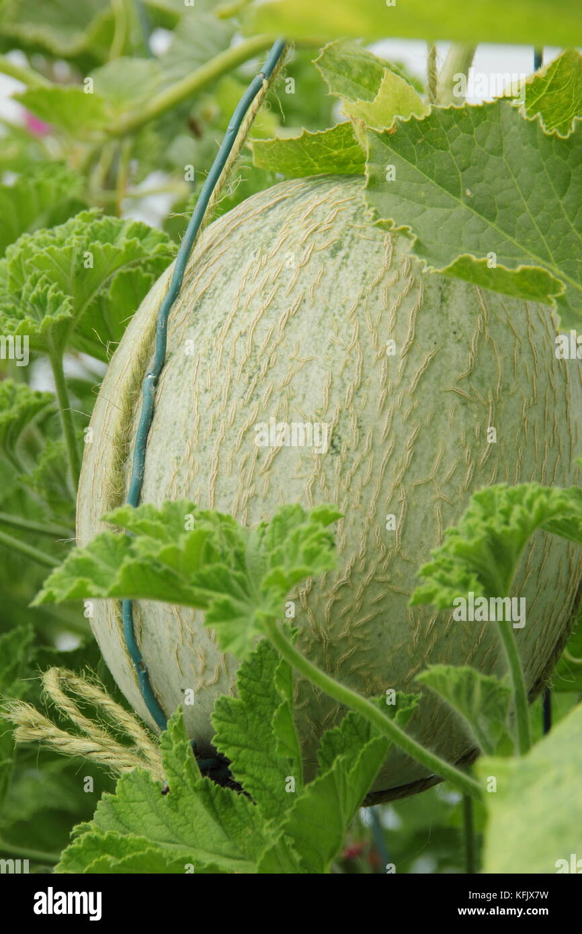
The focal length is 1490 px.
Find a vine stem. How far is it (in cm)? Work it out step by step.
Position in the image: (371, 713)
Opposite edges: (266, 633), (479, 797)
Size in the image = sqrt((479 - 266)^2 + (797 - 633)^2) = 269 px
Physical size ≈ 6.2 cm
Distance from the camera = focal length * physical size / size in the image = 1490 * 6.2 / 269 = 34.3 cm
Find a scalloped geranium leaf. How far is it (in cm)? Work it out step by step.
Position in the image: (203, 564)
Opposite edges: (46, 581), (335, 562)
Size in the image = sqrt((335 - 46)^2 + (581 - 562)^2) = 290 px
Physical size ≈ 6.7 cm
Distance from the camera = focal length * physical size / size in the image = 1490 * 6.7 / 290 = 34.4 cm
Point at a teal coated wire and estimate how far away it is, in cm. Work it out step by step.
Position in the image: (160, 359)
Opposite edges: (150, 711), (278, 39)
Size in the image = sqrt((278 - 150)^2 + (711 - 39)^2) = 684 px
Physical size ≈ 20.0 cm
Distance from the camera = focal length * physical size / size in the image = 1490 * 20.0 / 684 = 43.6 cm
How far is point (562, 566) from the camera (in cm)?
43.8
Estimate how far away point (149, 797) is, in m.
0.412
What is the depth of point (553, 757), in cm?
30.5
